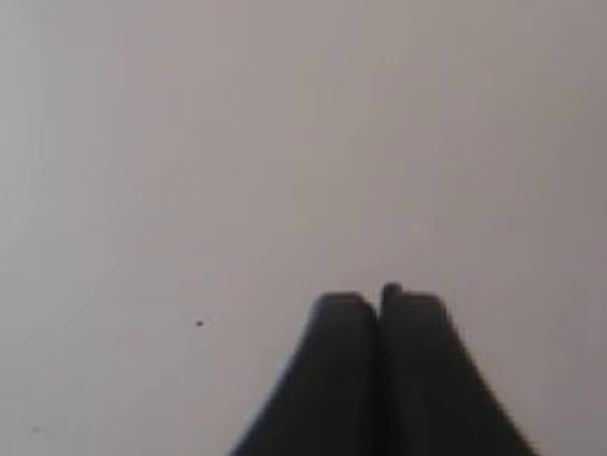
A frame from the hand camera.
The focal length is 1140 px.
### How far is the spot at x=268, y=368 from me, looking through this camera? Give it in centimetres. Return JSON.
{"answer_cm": 24.6}

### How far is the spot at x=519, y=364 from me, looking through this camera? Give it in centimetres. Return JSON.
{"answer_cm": 24.3}

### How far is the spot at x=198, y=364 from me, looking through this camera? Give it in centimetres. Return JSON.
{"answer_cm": 24.7}

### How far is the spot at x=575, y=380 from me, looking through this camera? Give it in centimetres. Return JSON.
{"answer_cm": 24.1}

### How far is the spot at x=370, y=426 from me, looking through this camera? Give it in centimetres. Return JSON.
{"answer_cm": 9.3}

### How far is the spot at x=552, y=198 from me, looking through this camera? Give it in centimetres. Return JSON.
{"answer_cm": 26.6}

